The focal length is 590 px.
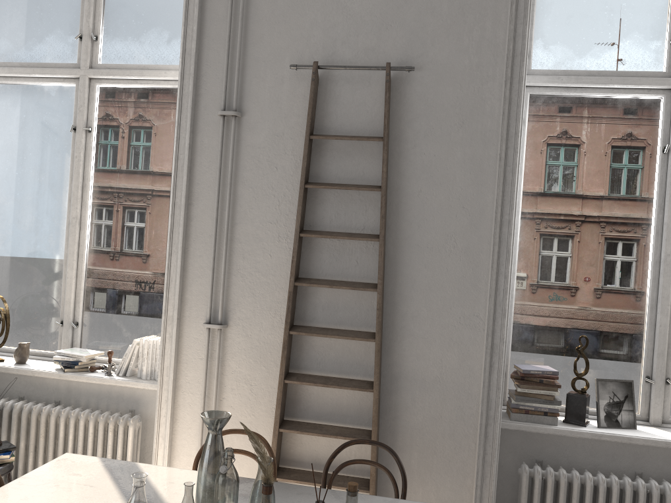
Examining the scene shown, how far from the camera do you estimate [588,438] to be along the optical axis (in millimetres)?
3083

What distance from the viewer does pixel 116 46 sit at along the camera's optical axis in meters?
3.90

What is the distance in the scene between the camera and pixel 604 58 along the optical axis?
11.1ft

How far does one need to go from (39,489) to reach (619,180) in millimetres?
3288

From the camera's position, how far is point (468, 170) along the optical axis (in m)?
3.00

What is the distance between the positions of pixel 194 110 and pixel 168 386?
1.54 m

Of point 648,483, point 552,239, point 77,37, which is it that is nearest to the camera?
point 648,483

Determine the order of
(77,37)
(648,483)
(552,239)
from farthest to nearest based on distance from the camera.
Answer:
(77,37), (552,239), (648,483)

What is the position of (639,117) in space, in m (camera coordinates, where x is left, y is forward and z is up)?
(-1.73, 3.35, 0.76)

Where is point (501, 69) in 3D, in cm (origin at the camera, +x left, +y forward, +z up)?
(-85, 298, 93)

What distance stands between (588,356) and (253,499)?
7.22ft

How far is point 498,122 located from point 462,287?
0.86m

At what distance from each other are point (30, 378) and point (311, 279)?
79.7 inches

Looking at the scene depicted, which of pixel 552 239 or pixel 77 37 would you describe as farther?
pixel 77 37

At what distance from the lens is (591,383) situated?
337 cm

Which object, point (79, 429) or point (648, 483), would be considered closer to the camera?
point (648, 483)

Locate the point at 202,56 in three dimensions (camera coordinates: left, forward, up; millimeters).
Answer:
(735, 3255, 1083)

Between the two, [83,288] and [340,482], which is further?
[83,288]

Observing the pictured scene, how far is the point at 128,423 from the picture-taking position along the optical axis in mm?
3442

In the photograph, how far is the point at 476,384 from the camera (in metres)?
2.98

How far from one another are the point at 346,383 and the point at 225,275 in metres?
0.87

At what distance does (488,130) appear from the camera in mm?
2990

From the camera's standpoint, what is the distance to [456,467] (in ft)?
9.83
